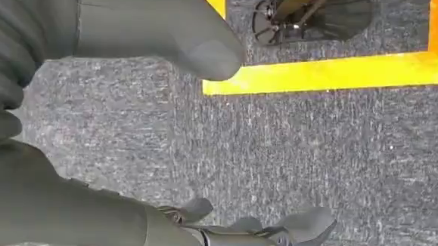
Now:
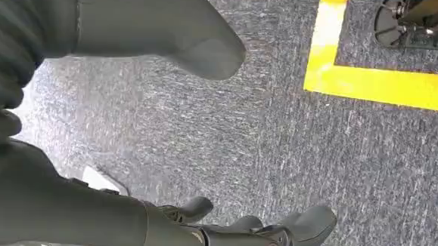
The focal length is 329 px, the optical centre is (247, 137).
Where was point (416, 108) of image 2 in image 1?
[300, 91]
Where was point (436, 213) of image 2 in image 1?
[334, 174]
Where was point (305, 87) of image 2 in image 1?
[204, 92]
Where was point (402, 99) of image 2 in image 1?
[288, 86]
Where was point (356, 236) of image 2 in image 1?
[277, 213]
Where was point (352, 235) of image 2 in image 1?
[274, 213]
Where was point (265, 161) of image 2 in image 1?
[181, 169]
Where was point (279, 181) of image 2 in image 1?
[199, 184]
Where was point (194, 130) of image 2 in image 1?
[101, 156]
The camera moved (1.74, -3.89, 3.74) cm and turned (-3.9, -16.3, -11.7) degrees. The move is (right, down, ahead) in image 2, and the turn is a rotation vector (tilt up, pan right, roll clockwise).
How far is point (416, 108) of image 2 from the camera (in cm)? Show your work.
Match in image 1: (300, 91)
Lens distortion: small
Corrected for the turn = (300, 91) rotated by (3.9, 16.3, 11.7) degrees = (416, 86)
Disparity in y = 86 - 108 = -22 px
Pixels from centre = 86 - 137 = -51 px
Depth = (focal length · move down - pixels from centre · move ahead) / disparity = (329 · (-3.89) - (-51) · 3.74) / (-22) = (-1279.81 - (-190.74)) / (-22) = -1089.07 / (-22) = 49.5 cm
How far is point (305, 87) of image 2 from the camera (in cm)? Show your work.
Match in image 1: (204, 92)
Lens distortion: small
Corrected for the turn = (204, 92) rotated by (3.9, 16.3, 11.7) degrees = (310, 70)
Disparity in y = 70 - 87 = -17 px
Pixels from centre = 70 - 137 = -67 px
Depth = (focal length · move down - pixels from centre · move ahead) / disparity = (329 · (-3.89) - (-67) · 3.74) / (-17) = (-1279.81 - (-250.58)) / (-17) = -1029.23 / (-17) = 60.5 cm
